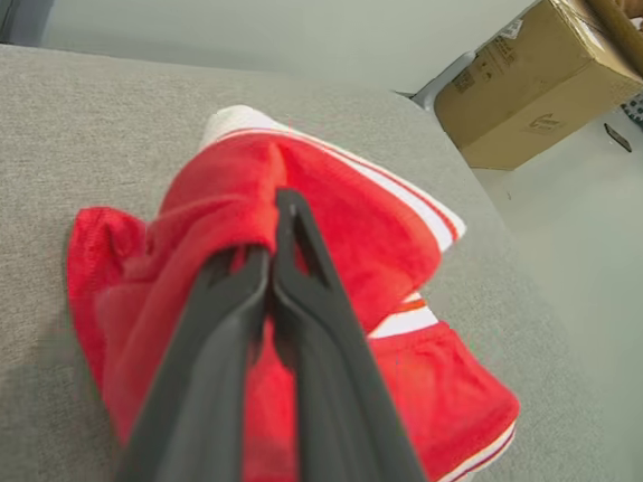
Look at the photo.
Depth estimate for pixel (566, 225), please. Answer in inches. Roughly 56.3 in
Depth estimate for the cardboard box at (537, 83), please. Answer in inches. Roughly 41.3 in
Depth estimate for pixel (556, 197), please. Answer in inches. Roughly 58.1 in
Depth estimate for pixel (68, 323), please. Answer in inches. Roughly 9.7 in
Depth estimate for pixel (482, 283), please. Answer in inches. Roughly 19.3 in
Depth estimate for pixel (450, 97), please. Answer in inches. Roughly 45.6 in
